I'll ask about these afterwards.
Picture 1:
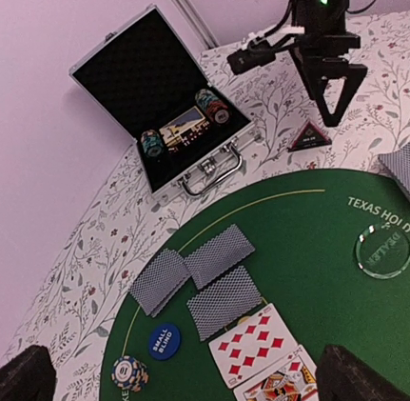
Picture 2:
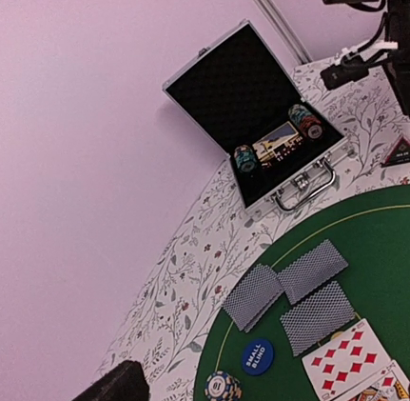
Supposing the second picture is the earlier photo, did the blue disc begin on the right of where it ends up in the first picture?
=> yes
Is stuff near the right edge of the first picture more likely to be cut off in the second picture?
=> yes
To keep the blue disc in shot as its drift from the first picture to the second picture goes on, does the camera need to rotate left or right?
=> right
